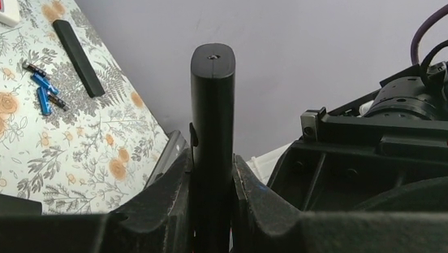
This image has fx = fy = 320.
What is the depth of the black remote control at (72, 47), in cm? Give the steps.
Real size ≈ 15.1 cm
Opposite edges: (58, 19), (98, 95)
Size in pixels = √((98 - 58)² + (95 - 19)²) = 86 px
Depth = focal length × real size / size in pixels = 320 × 15.1 / 86 = 56.2 cm
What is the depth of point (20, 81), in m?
0.44
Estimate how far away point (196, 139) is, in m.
0.10
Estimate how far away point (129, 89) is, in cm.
71.3
